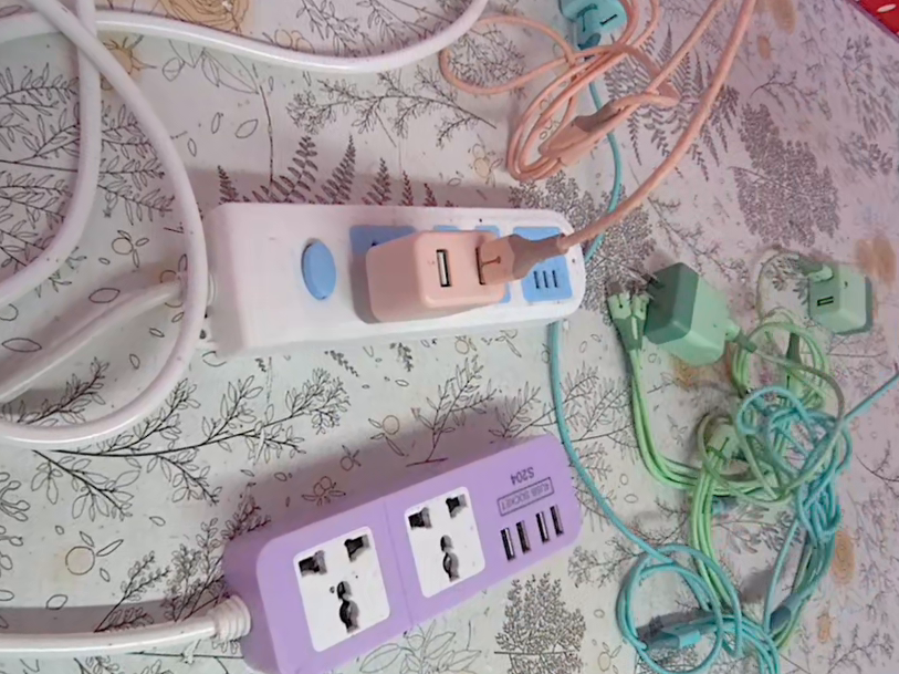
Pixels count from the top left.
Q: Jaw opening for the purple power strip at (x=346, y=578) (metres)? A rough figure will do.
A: 0.05 metres
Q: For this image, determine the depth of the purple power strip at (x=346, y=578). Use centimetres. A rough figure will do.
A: I'd estimate 27 centimetres.
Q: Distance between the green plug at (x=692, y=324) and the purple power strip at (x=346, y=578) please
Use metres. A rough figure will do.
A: Best guess: 0.26 metres.
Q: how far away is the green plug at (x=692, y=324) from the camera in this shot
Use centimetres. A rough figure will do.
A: That's 43 centimetres.
